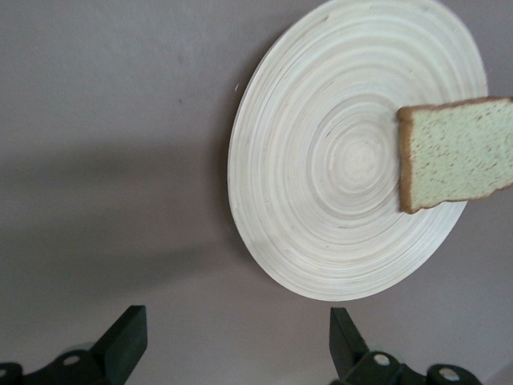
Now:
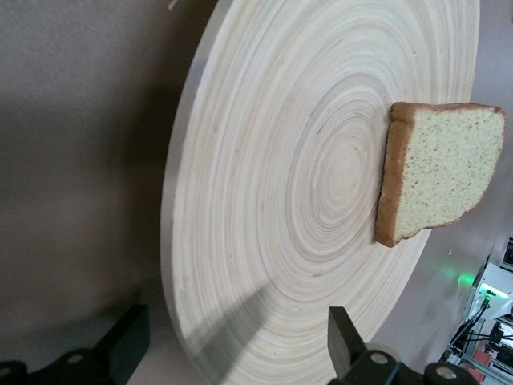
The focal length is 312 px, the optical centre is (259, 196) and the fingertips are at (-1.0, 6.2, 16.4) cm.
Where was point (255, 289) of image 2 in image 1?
[287, 224]
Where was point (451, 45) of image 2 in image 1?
[449, 58]
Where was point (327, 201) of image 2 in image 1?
[345, 178]
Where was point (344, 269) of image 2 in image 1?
[370, 227]
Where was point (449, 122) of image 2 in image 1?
[452, 116]
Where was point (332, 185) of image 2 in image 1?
[348, 167]
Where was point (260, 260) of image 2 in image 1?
[289, 208]
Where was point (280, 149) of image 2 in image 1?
[297, 147]
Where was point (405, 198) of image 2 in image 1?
[417, 176]
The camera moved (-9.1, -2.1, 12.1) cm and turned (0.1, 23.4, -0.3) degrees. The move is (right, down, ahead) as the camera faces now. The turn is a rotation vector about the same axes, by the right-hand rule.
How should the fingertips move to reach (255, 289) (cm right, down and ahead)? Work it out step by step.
Match in image 1: (287, 224)
Lens distortion: small
Corrected for the turn = (287, 224) rotated by (-0.1, -23.4, 0.3) degrees = (156, 226)
Parallax in x = 156 - 255 = -99 px
Pixels from centre = 156 - 259 = -103 px
Depth = (focal length * move right - pixels from centre * move ahead) / parallax = (312 * (-9.1) - (-103) * 12.1) / (-99) = (-2839.2 - (-1246.3)) / (-99) = -1592.9 / (-99) = 16.1 cm
Right of the camera = (x - centre x) * depth / focal length = (255 - 259) * 16.1 / 312 = -0.2 cm
Down from the camera = (y - centre y) * depth / focal length = (289 - 196) * 16.1 / 312 = 4.8 cm
From the fingertips = (right, down, depth) - fingertips = (-0.2, 4.8, 16.1) - (-1.0, 6.2, 16.4) = (0.8, -1.4, -0.3) cm
Between the fingers? maybe
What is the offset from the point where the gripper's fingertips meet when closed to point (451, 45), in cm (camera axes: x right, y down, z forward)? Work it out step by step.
Match in image 1: (449, 58)
Lens distortion: small
Corrected for the turn = (449, 58) rotated by (-0.1, -23.4, 0.3) degrees = (303, 78)
Parallax in x = 303 - 451 = -148 px
Pixels from centre = 303 - 259 = 44 px
Depth = (focal length * move right - pixels from centre * move ahead) / parallax = (312 * (-9.1) - 44 * 12.1) / (-148) = (-2839.2 - 532.4) / (-148) = -3371.6 / (-148) = 22.8 cm
Right of the camera: about 14.3 cm
Down from the camera: about -11.2 cm
From the fingertips = (right, down, depth) - fingertips = (14.3, -11.2, 22.8) - (-1.0, 6.2, 16.4) = (15.3, -17.4, 6.4) cm
Between the fingers? no
